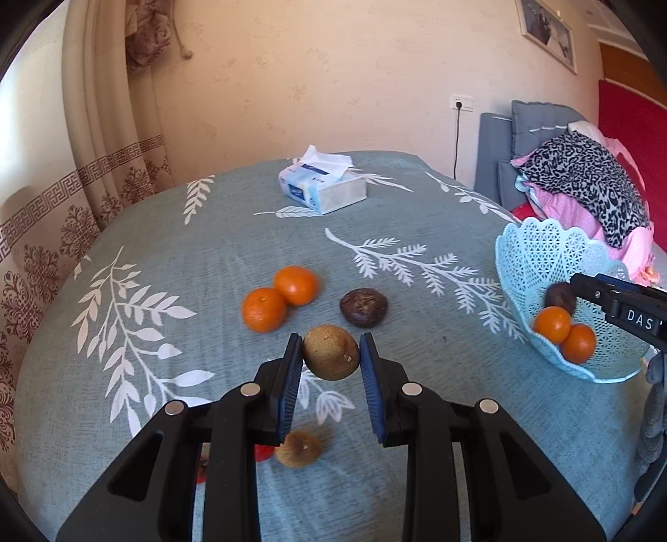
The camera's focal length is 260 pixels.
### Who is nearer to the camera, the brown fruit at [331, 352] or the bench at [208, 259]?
the brown fruit

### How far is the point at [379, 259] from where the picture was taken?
about 28.5 cm

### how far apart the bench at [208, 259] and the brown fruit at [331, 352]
about 25.7 cm

